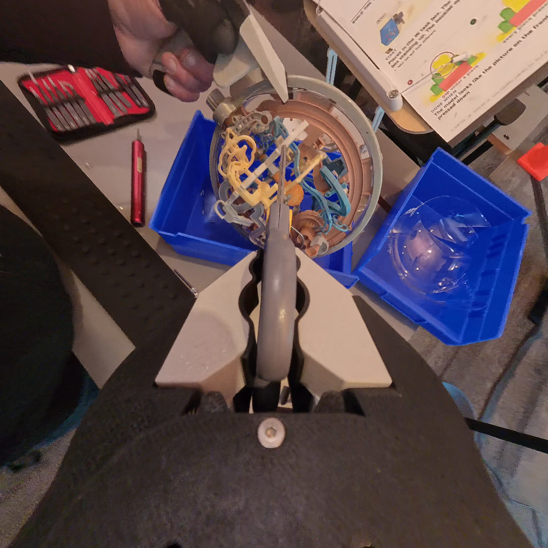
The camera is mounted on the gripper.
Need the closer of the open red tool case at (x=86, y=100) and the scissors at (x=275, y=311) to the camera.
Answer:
scissors
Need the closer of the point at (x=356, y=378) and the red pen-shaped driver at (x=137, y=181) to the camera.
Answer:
point at (x=356, y=378)
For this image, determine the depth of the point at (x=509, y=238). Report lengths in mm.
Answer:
425
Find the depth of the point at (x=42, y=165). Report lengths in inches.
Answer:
14.2
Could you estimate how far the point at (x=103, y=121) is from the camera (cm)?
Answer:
41.8
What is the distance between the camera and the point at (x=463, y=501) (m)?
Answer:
0.041
